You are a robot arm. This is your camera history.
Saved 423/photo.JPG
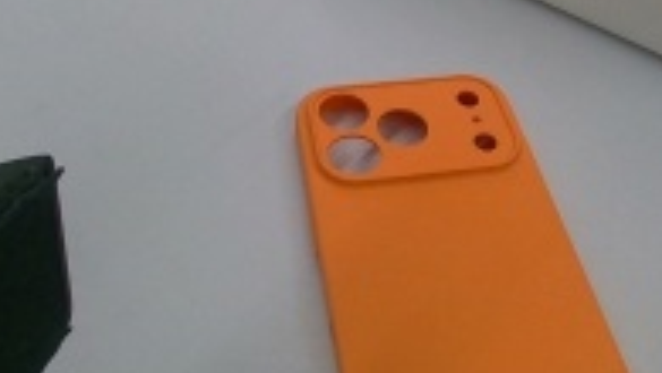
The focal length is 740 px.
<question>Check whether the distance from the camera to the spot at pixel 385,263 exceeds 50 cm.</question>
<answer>no</answer>
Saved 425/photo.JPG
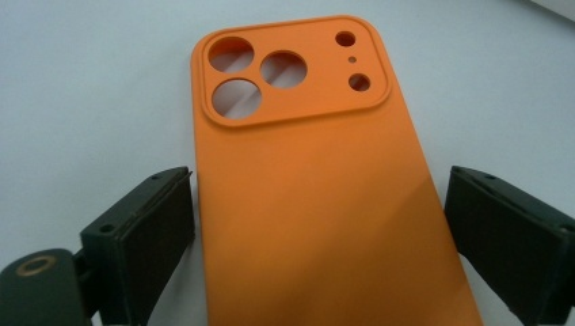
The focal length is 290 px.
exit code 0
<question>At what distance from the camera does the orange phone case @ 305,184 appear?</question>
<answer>~8.4 cm</answer>
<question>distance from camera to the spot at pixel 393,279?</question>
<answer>~7.6 cm</answer>
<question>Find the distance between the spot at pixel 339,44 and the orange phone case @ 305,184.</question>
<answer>~5.4 cm</answer>
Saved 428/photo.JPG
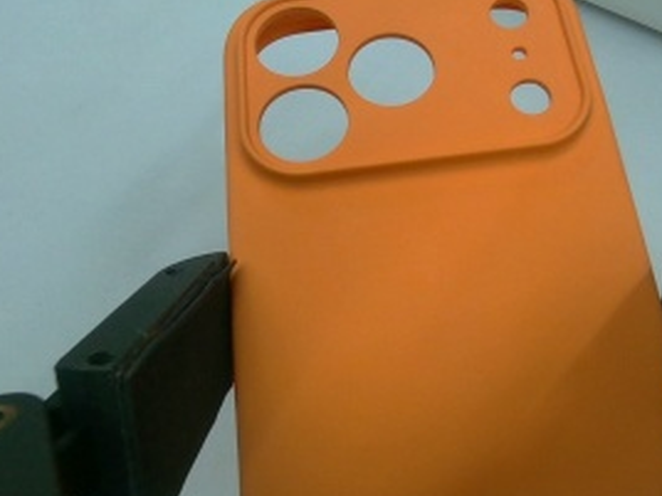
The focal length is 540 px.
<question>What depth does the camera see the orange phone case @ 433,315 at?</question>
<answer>~7.9 cm</answer>
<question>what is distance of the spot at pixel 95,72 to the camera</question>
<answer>~23.0 cm</answer>
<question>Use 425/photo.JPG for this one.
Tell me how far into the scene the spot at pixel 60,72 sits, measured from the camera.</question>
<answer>~11.8 cm</answer>
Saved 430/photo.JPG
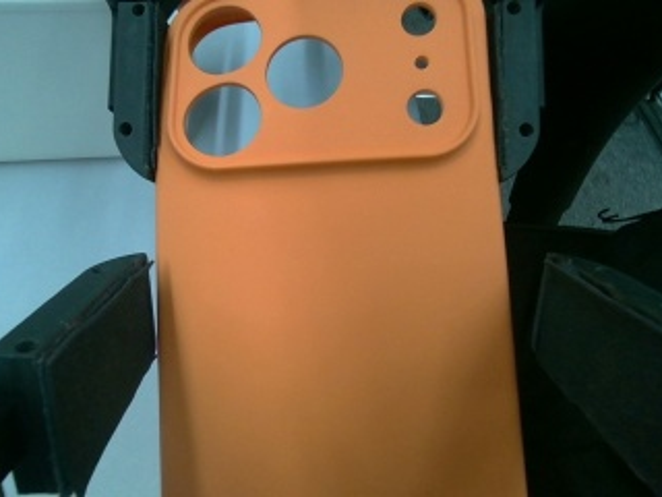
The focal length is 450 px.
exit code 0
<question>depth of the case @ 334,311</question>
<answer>~8.4 cm</answer>
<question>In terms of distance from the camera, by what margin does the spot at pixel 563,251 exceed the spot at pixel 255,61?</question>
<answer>~33.2 cm</answer>
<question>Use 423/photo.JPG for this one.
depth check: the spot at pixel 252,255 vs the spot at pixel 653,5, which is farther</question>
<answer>the spot at pixel 653,5</answer>
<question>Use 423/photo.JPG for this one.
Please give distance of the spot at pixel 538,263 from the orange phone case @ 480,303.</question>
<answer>~2.3 cm</answer>
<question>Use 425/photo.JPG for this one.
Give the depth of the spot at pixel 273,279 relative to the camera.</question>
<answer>~7.6 cm</answer>
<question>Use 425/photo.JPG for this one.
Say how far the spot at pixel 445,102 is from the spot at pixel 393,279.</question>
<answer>~7.6 cm</answer>
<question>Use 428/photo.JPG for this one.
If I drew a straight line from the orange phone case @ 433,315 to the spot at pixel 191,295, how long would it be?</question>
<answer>~3.5 cm</answer>
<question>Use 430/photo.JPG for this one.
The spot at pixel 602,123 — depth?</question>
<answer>~39.7 cm</answer>
